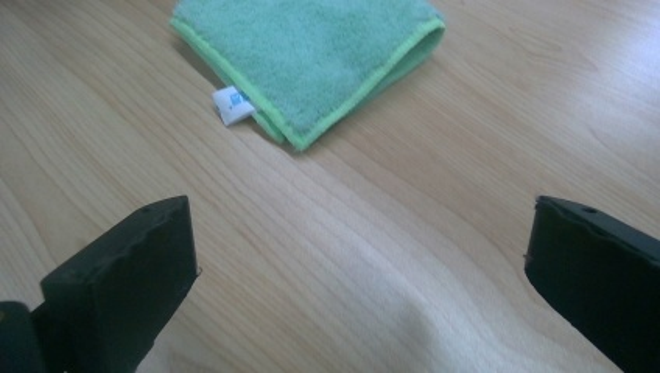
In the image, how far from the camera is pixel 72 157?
0.19 m

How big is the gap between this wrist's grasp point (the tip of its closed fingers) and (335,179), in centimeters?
6.8

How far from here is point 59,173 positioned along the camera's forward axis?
181 millimetres

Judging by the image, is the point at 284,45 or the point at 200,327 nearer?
the point at 200,327

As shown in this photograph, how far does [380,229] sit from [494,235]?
0.06m

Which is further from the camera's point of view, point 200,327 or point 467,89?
point 467,89

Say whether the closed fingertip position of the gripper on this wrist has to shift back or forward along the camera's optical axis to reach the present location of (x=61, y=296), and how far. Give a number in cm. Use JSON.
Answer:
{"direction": "back", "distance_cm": 5.9}

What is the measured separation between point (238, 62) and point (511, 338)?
7.59 inches

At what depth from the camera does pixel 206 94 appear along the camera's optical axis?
0.681ft

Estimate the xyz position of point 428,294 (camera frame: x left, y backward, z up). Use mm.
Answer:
(-45, -153, -49)

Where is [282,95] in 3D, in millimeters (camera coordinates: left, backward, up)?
(25, -184, 49)

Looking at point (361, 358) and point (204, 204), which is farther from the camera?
point (204, 204)

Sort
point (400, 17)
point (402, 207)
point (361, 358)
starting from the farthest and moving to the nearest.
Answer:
point (400, 17) → point (402, 207) → point (361, 358)

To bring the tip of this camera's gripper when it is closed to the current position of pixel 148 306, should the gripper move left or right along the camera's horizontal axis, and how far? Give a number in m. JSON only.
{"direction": "left", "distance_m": 0.045}

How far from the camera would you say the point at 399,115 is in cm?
19.9

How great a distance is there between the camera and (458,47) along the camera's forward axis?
22.7 cm

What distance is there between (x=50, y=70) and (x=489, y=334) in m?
0.29

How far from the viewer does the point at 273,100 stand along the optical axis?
18.3 cm

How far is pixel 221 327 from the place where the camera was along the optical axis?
146 millimetres

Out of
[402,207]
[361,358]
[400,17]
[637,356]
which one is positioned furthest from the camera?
[400,17]

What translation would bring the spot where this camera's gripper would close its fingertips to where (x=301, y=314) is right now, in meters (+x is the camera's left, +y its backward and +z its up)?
(0.021, -0.036, -0.050)

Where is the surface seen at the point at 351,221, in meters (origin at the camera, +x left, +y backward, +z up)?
(-0.011, -0.169, -0.018)

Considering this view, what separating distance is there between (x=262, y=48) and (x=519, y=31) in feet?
0.58

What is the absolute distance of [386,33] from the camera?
19.3 cm

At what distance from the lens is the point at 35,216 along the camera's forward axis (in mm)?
170

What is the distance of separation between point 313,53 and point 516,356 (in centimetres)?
18.2

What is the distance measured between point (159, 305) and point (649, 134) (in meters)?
0.26
